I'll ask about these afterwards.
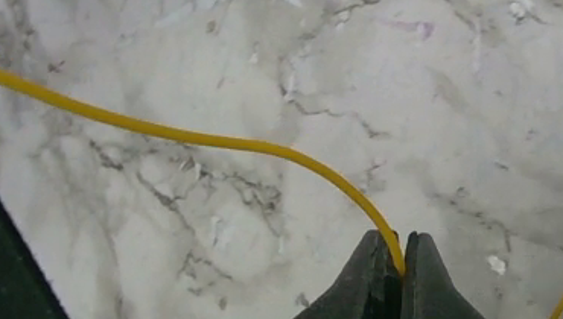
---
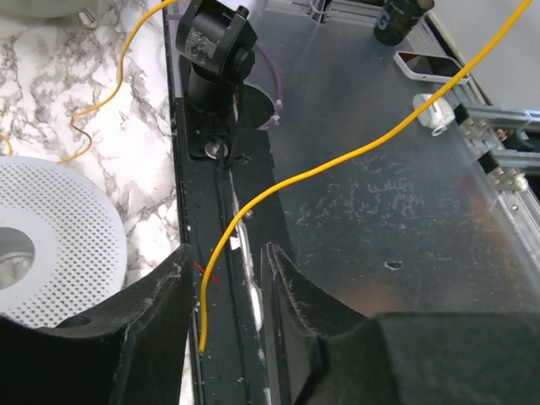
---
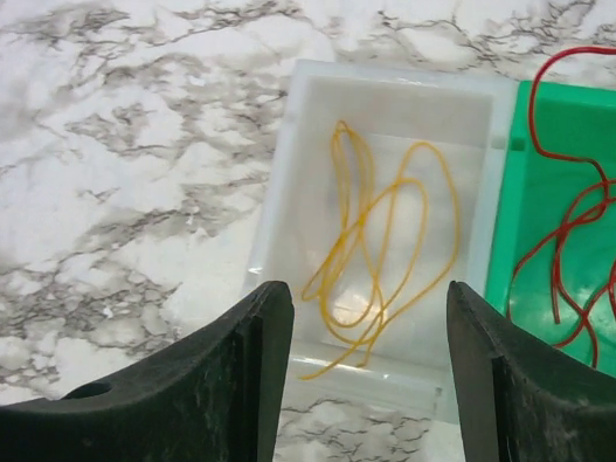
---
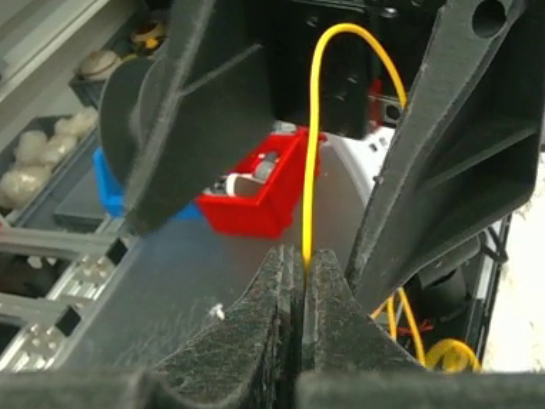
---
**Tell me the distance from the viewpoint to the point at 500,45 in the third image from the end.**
226.9 cm.

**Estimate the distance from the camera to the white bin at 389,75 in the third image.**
26.8 cm.

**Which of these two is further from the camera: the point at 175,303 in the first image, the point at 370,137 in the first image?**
The point at 175,303 in the first image.

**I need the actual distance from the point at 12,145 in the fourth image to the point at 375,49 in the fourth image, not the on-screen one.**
252.0 cm.

